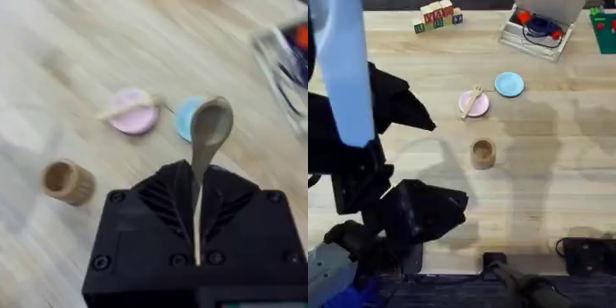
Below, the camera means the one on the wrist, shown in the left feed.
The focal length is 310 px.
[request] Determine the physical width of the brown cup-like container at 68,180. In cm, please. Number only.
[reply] 5.5
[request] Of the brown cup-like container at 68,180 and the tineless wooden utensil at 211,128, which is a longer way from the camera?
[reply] brown cup-like container
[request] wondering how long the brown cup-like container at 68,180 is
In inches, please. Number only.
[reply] 3.1
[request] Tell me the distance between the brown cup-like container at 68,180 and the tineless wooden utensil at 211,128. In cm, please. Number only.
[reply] 37.5
